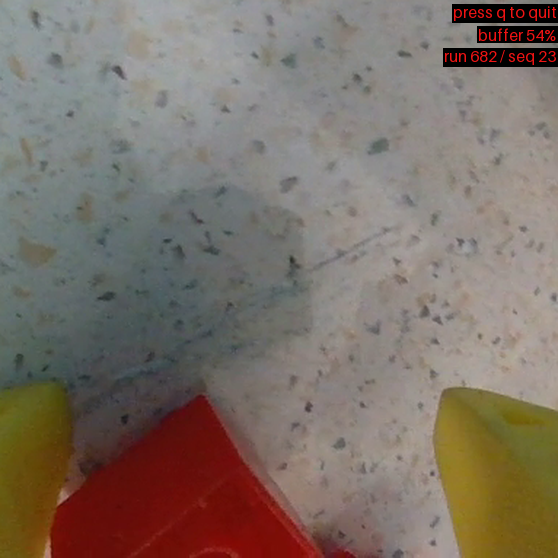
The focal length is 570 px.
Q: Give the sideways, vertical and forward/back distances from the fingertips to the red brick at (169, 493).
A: left by 0.5 in; down by 0.3 in; back by 0.4 in
